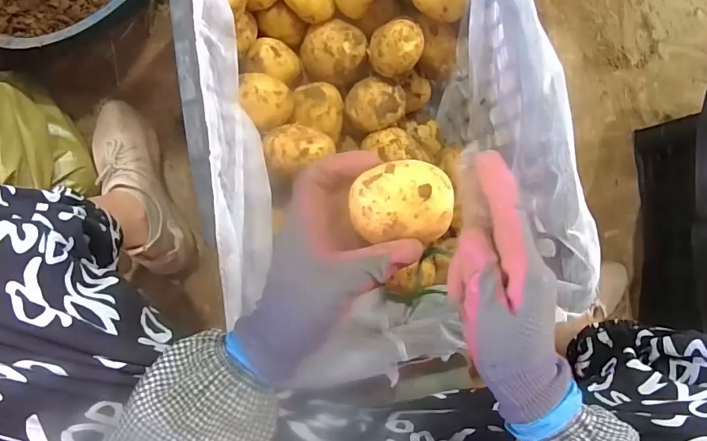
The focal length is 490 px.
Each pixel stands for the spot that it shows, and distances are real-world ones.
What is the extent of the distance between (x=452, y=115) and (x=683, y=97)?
52.1 centimetres

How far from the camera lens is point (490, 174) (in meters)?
0.295

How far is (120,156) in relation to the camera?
1.909ft

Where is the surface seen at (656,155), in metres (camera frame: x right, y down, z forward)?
(0.505, -0.108, 0.696)

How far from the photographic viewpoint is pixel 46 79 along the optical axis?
2.146 ft

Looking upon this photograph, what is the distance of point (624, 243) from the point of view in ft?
2.401

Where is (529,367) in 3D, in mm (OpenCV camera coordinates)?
(116, 97, 296)

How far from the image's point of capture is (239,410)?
0.979 feet

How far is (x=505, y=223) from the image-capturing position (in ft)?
0.952

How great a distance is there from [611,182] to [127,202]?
0.733 m

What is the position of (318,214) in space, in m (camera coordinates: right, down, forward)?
(-0.024, -0.004, 0.333)

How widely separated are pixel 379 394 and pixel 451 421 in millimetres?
107

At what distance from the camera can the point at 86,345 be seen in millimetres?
282

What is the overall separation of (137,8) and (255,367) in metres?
0.622

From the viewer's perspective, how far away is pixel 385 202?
0.310 m

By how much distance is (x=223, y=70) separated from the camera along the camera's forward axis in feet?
1.513
